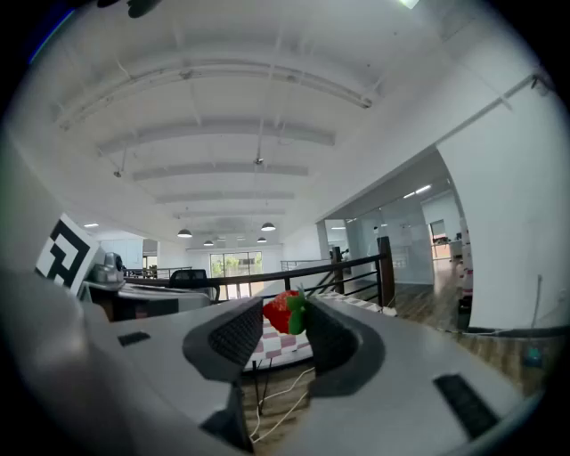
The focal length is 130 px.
the point at (306, 189) distance from viewpoint:
14.5 feet
the point at (336, 115) distance from viewpoint:
6.8 feet
sensor-to-point at (292, 136) distance:
8.0 feet
the point at (207, 280)–the point at (193, 186) distance:
12.9 feet
farther of the point at (411, 218) and the point at (193, 186):
the point at (193, 186)
the point at (207, 280) depth from viewpoint:
3.5 feet
range the point at (292, 136) to the point at (336, 115):
3.2 feet
Euclidean distance the point at (189, 183) to the point at (411, 218):
21.2 feet
